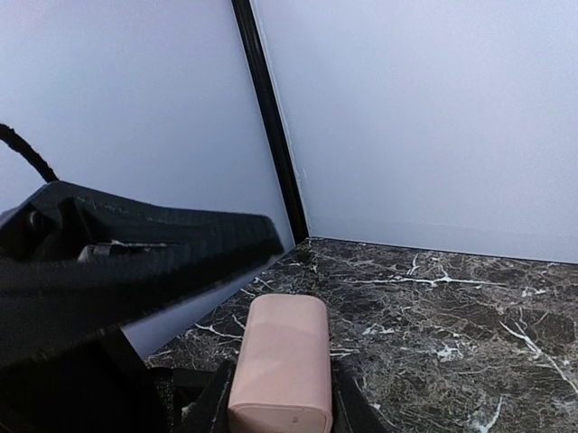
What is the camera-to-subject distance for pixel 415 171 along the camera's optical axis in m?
0.537

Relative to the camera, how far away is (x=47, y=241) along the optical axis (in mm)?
72

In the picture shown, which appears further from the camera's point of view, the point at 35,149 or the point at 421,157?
the point at 421,157

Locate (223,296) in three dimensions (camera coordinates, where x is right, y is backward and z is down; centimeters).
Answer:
(-11.6, -61.2, 16.1)

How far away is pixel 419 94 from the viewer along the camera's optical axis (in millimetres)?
473

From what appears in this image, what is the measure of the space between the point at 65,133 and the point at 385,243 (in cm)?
64.2

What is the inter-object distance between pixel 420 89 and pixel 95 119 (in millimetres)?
546

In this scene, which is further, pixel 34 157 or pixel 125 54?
pixel 125 54

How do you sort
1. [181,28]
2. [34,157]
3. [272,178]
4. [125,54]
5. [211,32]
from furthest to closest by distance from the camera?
[272,178] > [211,32] > [181,28] > [125,54] > [34,157]

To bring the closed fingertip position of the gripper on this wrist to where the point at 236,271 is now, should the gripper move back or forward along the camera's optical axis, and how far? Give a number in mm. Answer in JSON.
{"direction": "back", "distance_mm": 25}

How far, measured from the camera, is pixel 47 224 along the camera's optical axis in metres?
0.074

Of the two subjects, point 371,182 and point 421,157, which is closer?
point 421,157

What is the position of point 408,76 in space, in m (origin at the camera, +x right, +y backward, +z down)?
(0.223, -0.472, -0.247)

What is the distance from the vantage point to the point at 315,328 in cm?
8.7

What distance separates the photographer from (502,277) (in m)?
0.406

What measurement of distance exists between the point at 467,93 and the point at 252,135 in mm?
454

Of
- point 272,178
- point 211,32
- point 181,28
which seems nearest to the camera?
point 181,28

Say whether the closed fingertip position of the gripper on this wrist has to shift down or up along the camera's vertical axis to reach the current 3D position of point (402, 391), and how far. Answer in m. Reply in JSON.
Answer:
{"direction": "down", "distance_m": 0.144}

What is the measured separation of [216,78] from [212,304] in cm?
46.4

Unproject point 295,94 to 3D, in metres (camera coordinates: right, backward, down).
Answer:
(0.033, -0.644, -0.271)

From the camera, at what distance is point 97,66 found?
41.0 cm

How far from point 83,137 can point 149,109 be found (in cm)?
13.1

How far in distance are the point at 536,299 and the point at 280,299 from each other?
45.1 cm

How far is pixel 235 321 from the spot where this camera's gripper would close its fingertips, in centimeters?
43.3

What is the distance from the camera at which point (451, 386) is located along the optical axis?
0.901 feet

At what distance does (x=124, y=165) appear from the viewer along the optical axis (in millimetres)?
466

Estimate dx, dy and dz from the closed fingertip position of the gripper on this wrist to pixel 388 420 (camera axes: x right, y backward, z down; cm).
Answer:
(11.3, -16.9, 16.1)
